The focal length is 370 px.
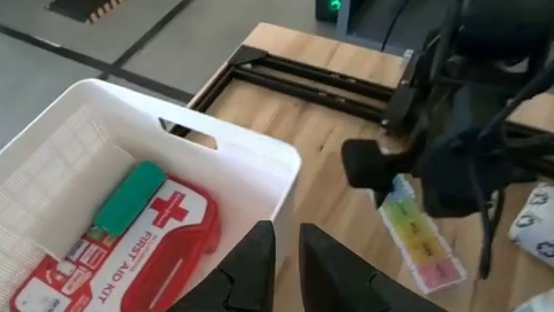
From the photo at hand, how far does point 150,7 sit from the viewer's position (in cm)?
255.6

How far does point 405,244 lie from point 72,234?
1.460ft

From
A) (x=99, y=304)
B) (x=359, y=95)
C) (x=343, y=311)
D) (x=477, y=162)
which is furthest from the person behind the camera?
(x=359, y=95)

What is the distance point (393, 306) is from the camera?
6.1 centimetres

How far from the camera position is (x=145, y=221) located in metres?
0.460

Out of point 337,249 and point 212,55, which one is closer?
point 337,249

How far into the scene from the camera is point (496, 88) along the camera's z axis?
0.976 feet

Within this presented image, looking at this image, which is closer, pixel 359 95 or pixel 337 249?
pixel 337 249

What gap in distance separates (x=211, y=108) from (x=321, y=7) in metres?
1.743

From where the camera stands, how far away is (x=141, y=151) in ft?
1.644

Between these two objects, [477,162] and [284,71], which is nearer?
[477,162]

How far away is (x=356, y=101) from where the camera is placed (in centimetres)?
67.9

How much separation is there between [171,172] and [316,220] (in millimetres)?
221

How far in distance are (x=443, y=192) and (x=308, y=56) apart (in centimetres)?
51.6

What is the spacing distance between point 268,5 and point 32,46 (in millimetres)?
1564

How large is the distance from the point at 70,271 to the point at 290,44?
23.70 inches

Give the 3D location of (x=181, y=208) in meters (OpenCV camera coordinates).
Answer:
(-0.124, 0.068, 0.472)

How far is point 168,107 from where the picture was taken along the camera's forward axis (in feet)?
1.349

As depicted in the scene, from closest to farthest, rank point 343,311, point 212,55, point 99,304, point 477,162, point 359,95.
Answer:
point 343,311 < point 477,162 < point 99,304 < point 359,95 < point 212,55

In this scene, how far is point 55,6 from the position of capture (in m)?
2.627

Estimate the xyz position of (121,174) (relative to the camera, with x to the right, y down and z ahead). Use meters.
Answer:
(-0.210, 0.025, 0.488)

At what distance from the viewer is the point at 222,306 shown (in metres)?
0.059

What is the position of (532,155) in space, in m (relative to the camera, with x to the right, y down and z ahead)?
(0.388, 0.000, 0.581)
